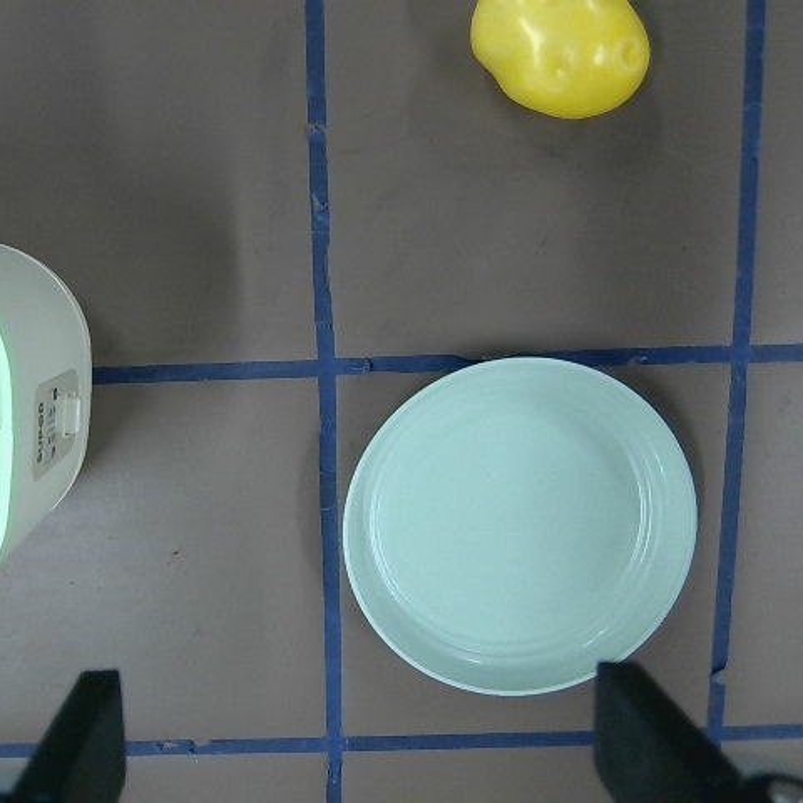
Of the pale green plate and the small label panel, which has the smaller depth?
the small label panel

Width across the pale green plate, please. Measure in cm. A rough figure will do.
approx. 20 cm

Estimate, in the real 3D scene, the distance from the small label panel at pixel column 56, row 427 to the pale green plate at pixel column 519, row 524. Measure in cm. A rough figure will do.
approx. 27 cm

